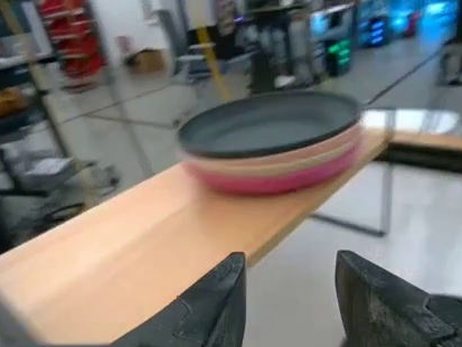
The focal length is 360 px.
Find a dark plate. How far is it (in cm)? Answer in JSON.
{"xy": [264, 124], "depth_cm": 43.5}
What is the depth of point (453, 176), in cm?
62.5
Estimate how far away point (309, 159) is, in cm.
31.5
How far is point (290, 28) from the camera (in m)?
3.922
